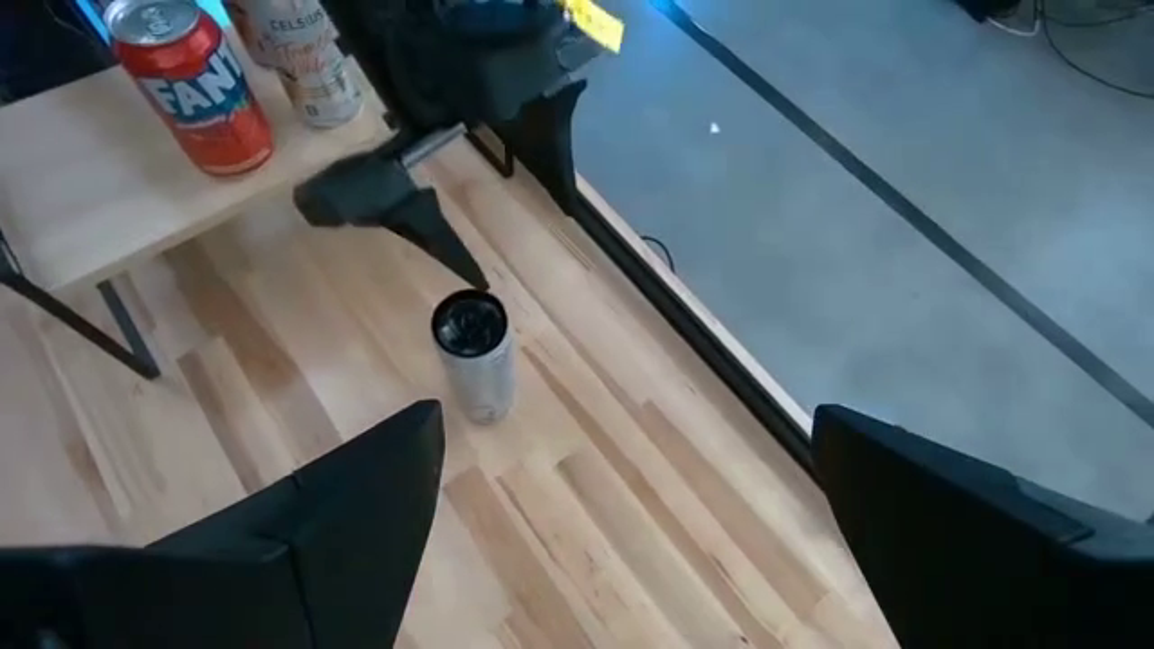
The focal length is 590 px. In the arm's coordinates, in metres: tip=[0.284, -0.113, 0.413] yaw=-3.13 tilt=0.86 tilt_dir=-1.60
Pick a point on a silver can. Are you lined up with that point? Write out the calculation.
Silver can: at (307, 38)
Spot straight below the gripper: (573, 596)
Gap right in the picture ≈ -0.207 m
Gap up in the picture ≈ 0.348 m
Picture right, in the arm's axes = (cos(yaw), sin(yaw)) = (cos(-3.13), sin(-3.13)) = (-1.000, -0.012)
Picture up, in the arm's axes = (-sin(yaw), cos(yaw)) = (0.012, -1.000)
Move = gap right × picture right + gap up × picture up = -0.207 × (-1.000, -0.012) + 0.348 × (0.012, -1.000) = (0.211, -0.346) m
Target = tip + move = (0.284, -0.113) + (0.211, -0.346) = (0.495, -0.459) m
Length of the move = √(0.211² + (-0.346)²) = 0.405 m
Lined up (within 0.02 m)? 0.405 ≥ 0.02, so no
